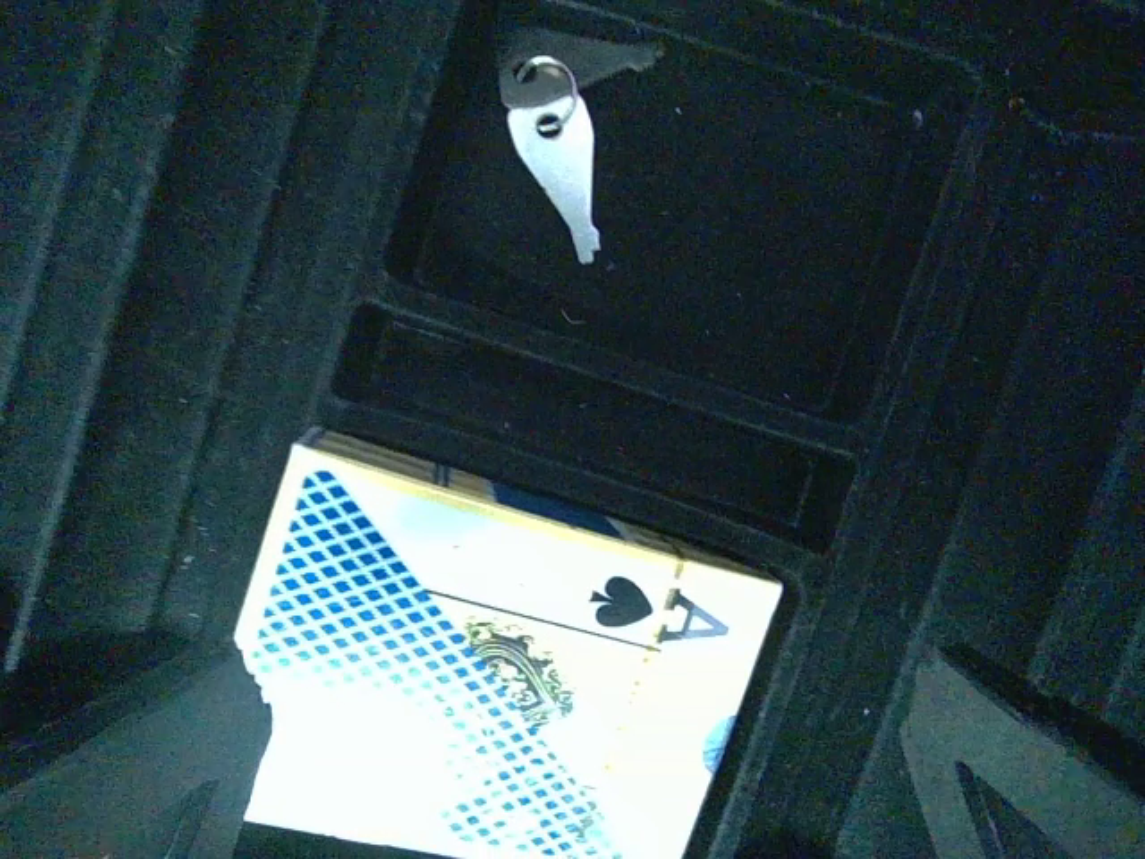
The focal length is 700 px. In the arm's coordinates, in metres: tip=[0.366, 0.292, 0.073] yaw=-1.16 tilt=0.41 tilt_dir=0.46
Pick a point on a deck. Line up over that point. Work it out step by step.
Deck: pixel (501, 680)
Going straight down, the gripper lands at: (586, 610)
Error right in the picture ≈ -0.015 m
Error up in the picture ≈ -0.013 m
Picture right, in the arm's axes = (cos(yaw), sin(yaw)) = (cos(-1.16), sin(-1.16)) = (0.399, -0.917)
Picture up, in the arm's axes = (-sin(yaw), cos(yaw)) = (0.917, 0.399)
Move = error right × picture right + error up × picture up = -0.015 × (0.399, -0.917) + (-0.013) × (0.917, 0.399) = (-0.018, 0.009) m
New position = tip + move = (0.366, 0.292) + (-0.018, 0.009) = (0.348, 0.301) m
Distance to move = √((-0.018)² + 0.009²) = 0.02012 m
Already lined up (within 0.02 m)? 0.02012 ≥ 0.02, so no
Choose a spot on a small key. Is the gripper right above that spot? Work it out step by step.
Small key: pixel (559, 158)
Going straight down, the gripper lands at: (586, 610)
Error right in the picture ≈ -0.006 m
Error up in the picture ≈ 0.088 m
Picture right, in the arm's axes = (cos(yaw), sin(yaw)) = (cos(-1.16), sin(-1.16)) = (0.399, -0.917)
Picture up, in the arm's axes = (-sin(yaw), cos(yaw)) = (0.917, 0.399)
Move = error right × picture right + error up × picture up = -0.006 × (0.399, -0.917) + 0.088 × (0.917, 0.399) = (0.078, 0.041) m
New position = tip + move = (0.366, 0.292) + (0.078, 0.041) = (0.444, 0.333) m
Distance to move = √(0.078² + 0.041²) = 0.088 m
Lined up (within 0.02 m)? 0.088 ≥ 0.02, so no
